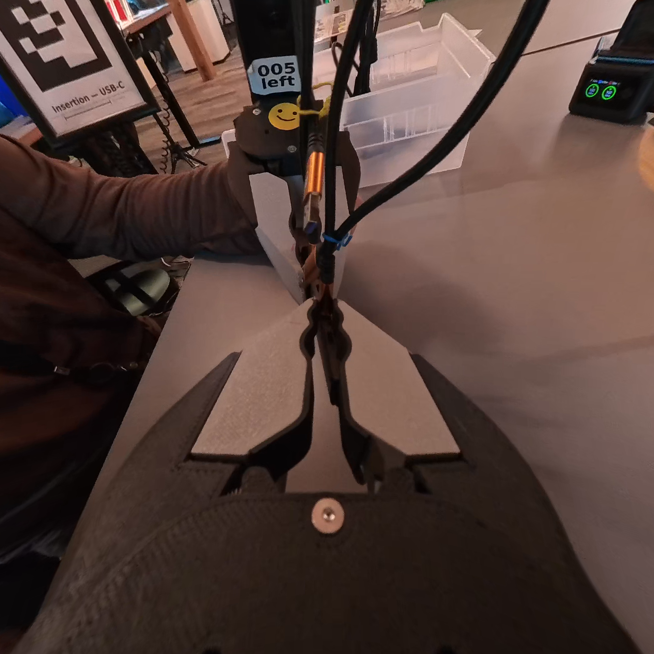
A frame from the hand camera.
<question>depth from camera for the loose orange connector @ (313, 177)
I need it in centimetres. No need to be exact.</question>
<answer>12 cm</answer>
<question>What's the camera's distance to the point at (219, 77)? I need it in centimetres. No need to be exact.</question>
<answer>417 cm</answer>
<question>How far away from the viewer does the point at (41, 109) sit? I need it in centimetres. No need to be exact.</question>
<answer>57 cm</answer>
